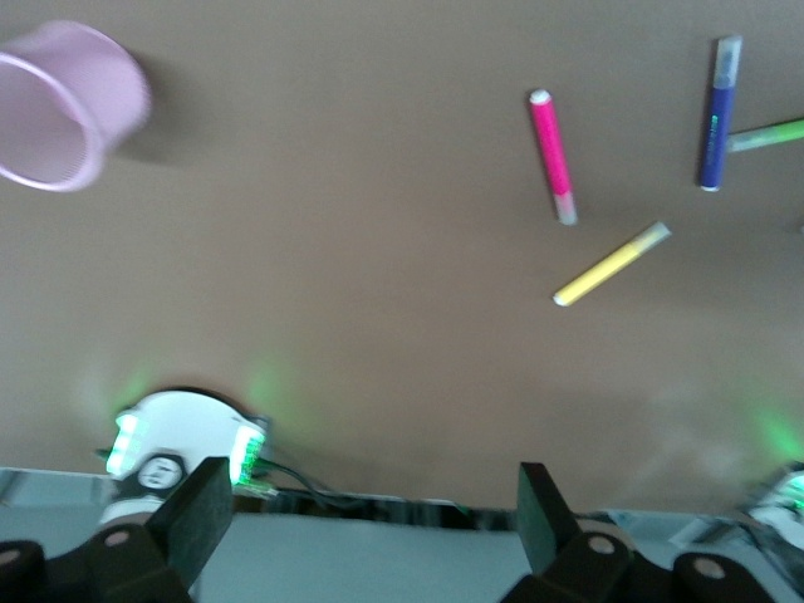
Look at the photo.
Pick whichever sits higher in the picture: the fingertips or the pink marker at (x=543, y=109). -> The pink marker at (x=543, y=109).
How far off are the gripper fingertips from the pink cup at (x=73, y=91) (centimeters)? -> 31.9 cm.
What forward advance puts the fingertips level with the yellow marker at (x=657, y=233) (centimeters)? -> 32.9 cm.
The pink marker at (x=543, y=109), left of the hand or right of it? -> Right.
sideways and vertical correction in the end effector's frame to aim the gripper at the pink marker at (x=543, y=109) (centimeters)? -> Right by 12.3 cm and up by 20.3 cm.
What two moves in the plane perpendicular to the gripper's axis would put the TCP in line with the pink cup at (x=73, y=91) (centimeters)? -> Left by 20.2 cm and up by 18.7 cm.
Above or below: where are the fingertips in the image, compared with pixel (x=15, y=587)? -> Above.
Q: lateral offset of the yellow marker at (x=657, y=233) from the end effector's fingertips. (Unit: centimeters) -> Right by 26.1 cm.
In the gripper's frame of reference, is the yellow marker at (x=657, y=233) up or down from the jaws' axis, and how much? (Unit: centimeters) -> Up by 10.7 cm.
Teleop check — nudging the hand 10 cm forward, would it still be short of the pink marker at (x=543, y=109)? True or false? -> True.
